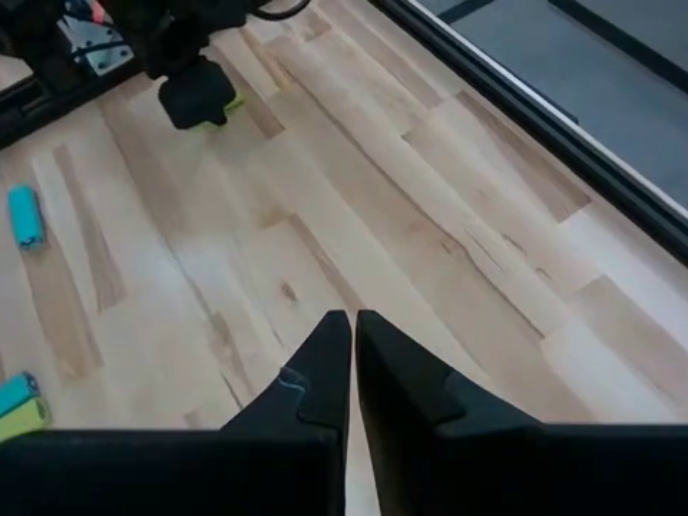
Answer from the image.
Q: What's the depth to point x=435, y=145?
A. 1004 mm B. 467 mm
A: B.
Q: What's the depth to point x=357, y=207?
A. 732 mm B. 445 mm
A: B.
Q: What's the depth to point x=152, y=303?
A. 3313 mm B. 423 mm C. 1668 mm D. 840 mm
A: B.
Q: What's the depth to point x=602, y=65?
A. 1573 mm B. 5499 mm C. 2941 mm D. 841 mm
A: A.
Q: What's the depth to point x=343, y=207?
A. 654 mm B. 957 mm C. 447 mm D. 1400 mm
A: C.
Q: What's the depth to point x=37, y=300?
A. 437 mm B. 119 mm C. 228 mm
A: A.
